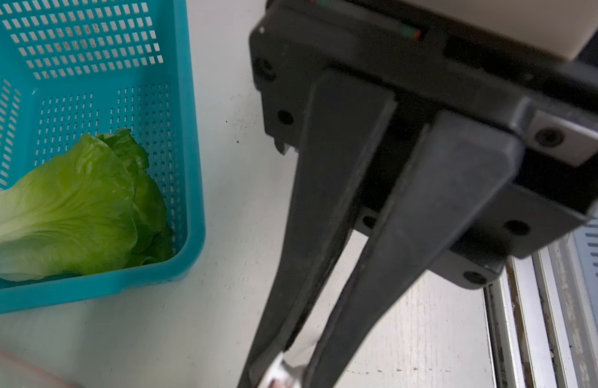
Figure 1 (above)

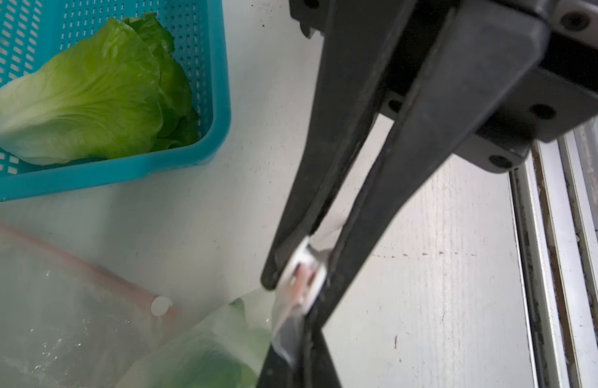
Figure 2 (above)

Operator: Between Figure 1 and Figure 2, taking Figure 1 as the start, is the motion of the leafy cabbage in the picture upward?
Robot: yes
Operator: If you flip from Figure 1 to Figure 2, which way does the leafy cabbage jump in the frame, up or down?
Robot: up
